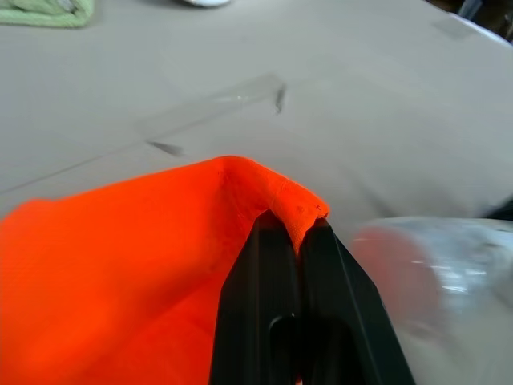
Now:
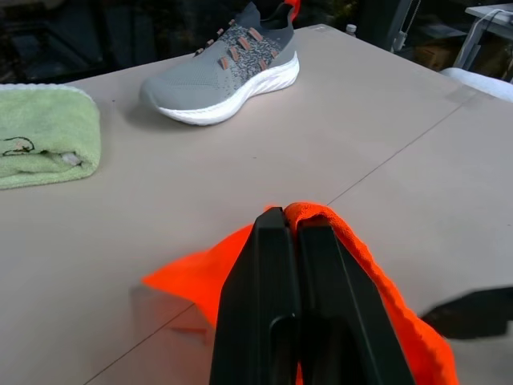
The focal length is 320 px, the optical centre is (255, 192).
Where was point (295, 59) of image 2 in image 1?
out of view
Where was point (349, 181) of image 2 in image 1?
[328, 70]
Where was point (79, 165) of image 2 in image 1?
[73, 13]
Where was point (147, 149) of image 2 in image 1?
[140, 16]
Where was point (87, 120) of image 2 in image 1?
out of view
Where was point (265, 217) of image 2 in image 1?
on the gripper
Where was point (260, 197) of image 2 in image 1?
[245, 69]
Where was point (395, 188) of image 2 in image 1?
[369, 83]
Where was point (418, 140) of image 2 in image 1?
[398, 52]
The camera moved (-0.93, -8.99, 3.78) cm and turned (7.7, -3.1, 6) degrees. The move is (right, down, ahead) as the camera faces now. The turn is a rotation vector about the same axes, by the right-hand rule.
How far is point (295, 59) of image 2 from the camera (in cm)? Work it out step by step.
Same point in image 1: out of view, so can't triangulate
Estimated depth ~ 45.9 cm
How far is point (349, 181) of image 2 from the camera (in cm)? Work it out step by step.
Same point in image 1: (328, 70)
Lens distortion: small
Corrected for the turn = (328, 70) rotated by (-7.7, 3.1, -6) degrees = (332, 108)
Shift in y = 108 - 181 = -73 px
Pixels from centre = 108 - 192 = -84 px
Depth = (focal length * move down - pixels from centre * move ahead) / shift = (320 * (-8.99) - (-84) * 3.78) / (-73) = (-2876.8 - (-317.52)) / (-73) = -2559.28 / (-73) = 35.1 cm
